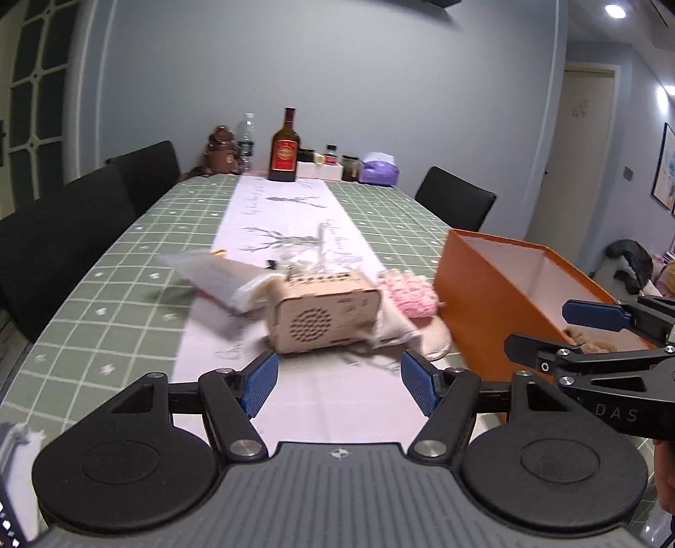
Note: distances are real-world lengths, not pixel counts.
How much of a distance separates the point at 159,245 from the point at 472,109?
1.333 meters

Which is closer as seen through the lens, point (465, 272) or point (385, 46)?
point (465, 272)

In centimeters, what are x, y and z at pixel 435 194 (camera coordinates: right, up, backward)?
(33.5, 30.6, -103.8)

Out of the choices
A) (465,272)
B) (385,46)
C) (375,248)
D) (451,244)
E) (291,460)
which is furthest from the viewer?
(385,46)

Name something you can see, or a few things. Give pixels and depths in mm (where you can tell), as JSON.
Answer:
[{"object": "orange box", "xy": [485, 303], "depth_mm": 324}, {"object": "brown plush", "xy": [588, 341]}, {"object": "wooden radio", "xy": [325, 313], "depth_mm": 309}, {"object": "tissue pack", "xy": [378, 168], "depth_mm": 1142}]

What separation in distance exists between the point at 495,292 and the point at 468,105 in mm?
1220

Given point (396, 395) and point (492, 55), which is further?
point (492, 55)

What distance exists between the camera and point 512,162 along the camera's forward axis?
4.364 feet

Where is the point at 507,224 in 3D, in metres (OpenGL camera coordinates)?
(0.905, 0.310, -1.507)

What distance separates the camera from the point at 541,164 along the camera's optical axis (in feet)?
4.444

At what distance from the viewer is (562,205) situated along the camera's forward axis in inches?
86.52

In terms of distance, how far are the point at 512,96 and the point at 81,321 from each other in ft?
5.617

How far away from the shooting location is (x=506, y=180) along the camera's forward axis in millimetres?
1374

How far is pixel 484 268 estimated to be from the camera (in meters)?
0.331

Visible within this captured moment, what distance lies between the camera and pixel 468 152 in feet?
4.156

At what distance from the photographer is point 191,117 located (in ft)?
3.164

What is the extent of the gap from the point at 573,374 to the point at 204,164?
1154 millimetres

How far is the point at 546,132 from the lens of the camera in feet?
4.145
